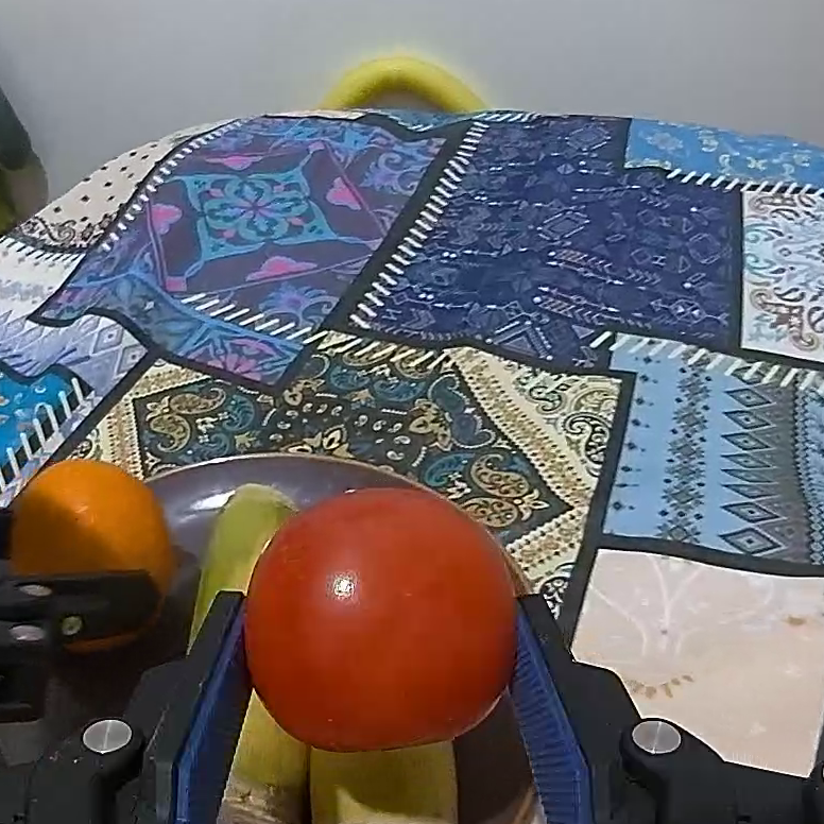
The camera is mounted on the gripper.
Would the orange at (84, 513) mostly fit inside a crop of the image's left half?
yes
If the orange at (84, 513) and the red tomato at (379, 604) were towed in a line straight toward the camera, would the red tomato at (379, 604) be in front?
yes
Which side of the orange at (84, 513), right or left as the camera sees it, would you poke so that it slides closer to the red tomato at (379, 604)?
left
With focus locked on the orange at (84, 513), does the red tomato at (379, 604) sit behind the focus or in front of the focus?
in front of the focus
